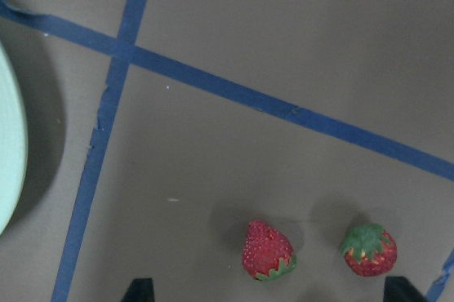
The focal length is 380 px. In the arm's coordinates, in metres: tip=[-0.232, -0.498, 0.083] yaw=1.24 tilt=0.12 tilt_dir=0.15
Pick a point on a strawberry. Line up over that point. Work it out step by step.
Strawberry: pixel (269, 257)
Going straight down, the gripper lands at: (254, 219)
Error right in the picture ≈ 0.006 m
Error up in the picture ≈ -0.016 m
Picture right, in the arm's axes = (cos(yaw), sin(yaw)) = (cos(1.24), sin(1.24)) = (0.325, 0.946)
Picture up, in the arm's axes = (-sin(yaw), cos(yaw)) = (-0.946, 0.325)
Move = error right × picture right + error up × picture up = 0.006 × (0.325, 0.946) + (-0.016) × (-0.946, 0.325) = (0.017, 0.000) m
Goal = tip + move = (-0.232, -0.498) + (0.017, 0.000) = (-0.215, -0.498) m
Distance to move = √(0.017² + 0.000²) = 0.017 m
Lined up already (within 0.02 m)? 0.017 < 0.02, so yes
